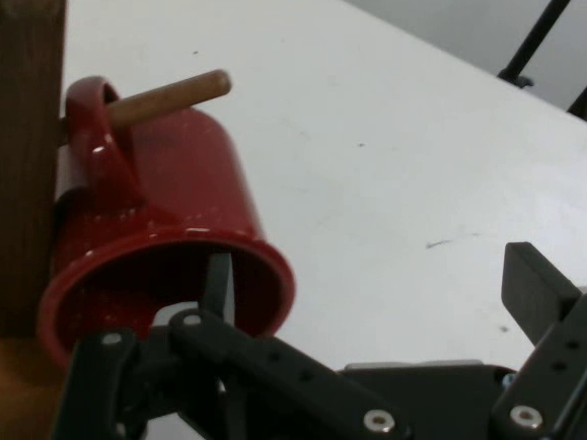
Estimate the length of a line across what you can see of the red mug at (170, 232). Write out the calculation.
Actual size ≈ 8.0 cm
Opposite edges: (64, 219), (272, 246)
Size in pixels = √((272 − 64)² + (246 − 219)²) = 210 px
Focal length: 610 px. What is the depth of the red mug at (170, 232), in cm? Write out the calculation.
Distance from the camera = focal length × actual size ÷ size in pixels = 610 × 8.0 ÷ 210 = 23.2 cm
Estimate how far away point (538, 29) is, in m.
0.700
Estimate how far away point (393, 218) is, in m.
0.431
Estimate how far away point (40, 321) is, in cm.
22.2
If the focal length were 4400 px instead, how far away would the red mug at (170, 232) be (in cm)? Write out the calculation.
Distance from the camera = focal length × actual size ÷ size in pixels = 4400 × 8.0 ÷ 210 = 167.6 cm
